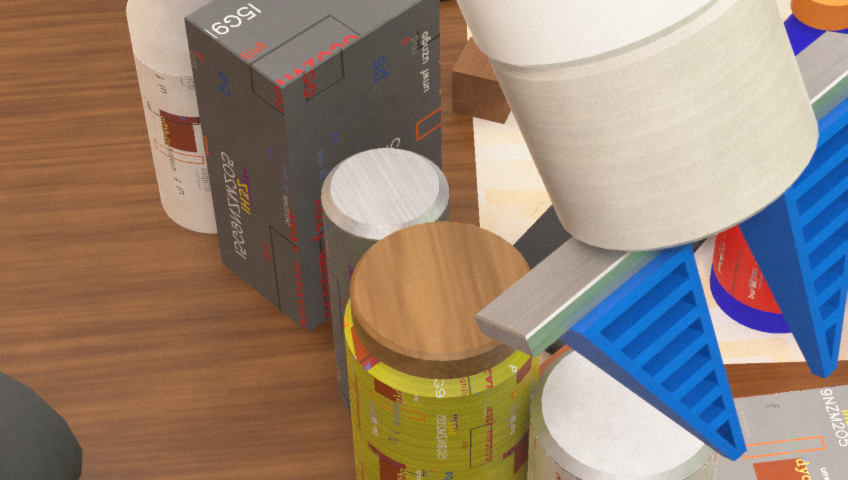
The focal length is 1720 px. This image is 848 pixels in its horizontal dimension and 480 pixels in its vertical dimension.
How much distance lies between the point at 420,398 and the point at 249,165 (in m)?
0.179

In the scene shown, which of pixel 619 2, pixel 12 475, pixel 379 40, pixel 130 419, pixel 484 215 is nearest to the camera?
pixel 619 2

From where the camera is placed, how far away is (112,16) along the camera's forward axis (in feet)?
3.266

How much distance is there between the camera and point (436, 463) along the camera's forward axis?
0.674 m

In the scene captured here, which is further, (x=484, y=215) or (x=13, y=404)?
(x=484, y=215)

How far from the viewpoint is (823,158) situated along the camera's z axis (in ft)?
1.323

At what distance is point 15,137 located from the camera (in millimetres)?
928

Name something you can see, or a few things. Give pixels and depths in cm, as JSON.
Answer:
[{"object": "block", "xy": [477, 87], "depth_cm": 91.5}, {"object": "box", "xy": [303, 121], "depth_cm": 73.6}]

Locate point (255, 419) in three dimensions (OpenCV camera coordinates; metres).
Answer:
(-0.078, 0.083, 0.795)

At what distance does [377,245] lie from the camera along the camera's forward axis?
2.194 feet

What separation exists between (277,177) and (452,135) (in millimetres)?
182

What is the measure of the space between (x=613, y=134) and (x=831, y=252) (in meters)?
0.088

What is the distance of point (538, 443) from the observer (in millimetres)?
655

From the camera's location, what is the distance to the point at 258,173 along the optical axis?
0.774 metres

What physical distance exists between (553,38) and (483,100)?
1.890ft

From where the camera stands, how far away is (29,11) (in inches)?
39.37

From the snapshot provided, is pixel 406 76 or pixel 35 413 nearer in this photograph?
pixel 35 413

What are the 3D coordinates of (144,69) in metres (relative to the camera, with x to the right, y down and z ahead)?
(-0.131, -0.080, 0.809)
